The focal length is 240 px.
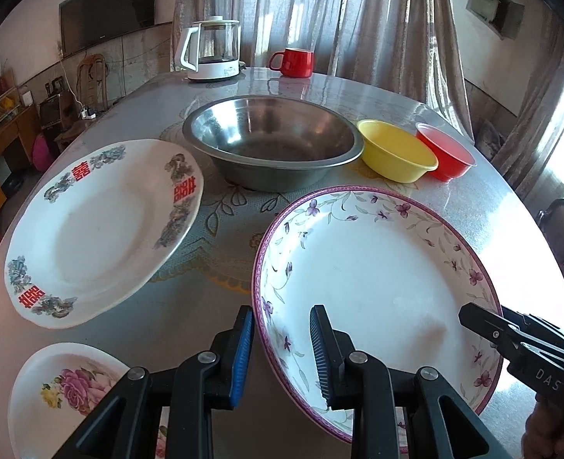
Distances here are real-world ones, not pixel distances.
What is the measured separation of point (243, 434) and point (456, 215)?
0.324 m

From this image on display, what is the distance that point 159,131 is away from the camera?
0.969 feet

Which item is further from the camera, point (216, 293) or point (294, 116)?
point (294, 116)

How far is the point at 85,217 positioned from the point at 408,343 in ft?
0.944

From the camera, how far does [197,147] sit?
0.558 ft

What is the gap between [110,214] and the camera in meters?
0.172

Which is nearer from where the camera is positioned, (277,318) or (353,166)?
(277,318)

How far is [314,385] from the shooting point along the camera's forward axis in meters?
0.104

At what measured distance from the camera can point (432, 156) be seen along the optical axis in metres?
0.257

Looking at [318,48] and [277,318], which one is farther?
[318,48]

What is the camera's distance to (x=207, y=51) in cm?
132.0

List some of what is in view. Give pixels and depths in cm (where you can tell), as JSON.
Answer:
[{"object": "large purple-rimmed flowered plate", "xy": [380, 273], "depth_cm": 16.9}, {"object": "red mug", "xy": [295, 63], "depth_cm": 53.6}, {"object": "glass kettle", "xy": [214, 52]}, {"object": "small rose plate", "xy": [62, 397]}, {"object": "yellow bowl", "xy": [398, 151]}, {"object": "chair", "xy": [562, 226]}]

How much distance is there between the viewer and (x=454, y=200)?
0.890 ft

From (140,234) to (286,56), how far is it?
24.26 inches

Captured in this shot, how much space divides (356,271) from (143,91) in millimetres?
629

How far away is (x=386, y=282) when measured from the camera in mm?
164

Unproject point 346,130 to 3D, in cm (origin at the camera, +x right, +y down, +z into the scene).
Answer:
(6.8, -10.5, 23.1)

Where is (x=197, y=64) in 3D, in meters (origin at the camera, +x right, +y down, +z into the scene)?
(-0.196, -0.395, 0.437)
